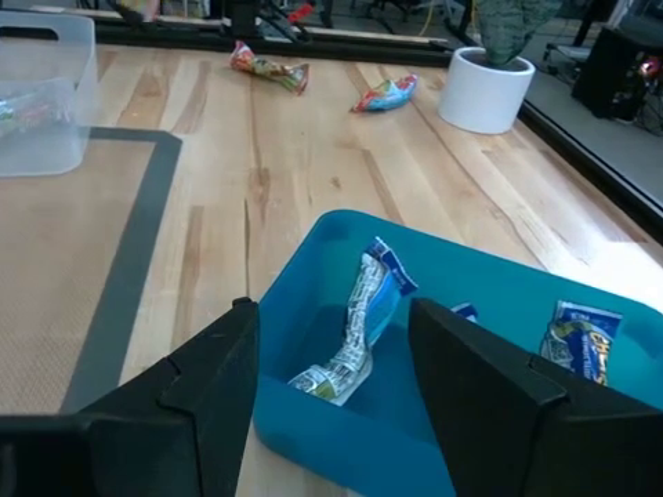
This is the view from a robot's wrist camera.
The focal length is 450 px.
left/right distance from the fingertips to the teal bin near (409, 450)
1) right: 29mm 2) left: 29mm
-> 1
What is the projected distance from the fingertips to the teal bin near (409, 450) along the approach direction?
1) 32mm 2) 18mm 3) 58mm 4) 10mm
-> 1
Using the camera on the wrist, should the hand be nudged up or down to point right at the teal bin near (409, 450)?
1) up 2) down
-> 2
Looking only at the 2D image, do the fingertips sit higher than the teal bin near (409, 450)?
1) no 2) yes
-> 2
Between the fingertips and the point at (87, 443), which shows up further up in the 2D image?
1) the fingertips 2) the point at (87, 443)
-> 1
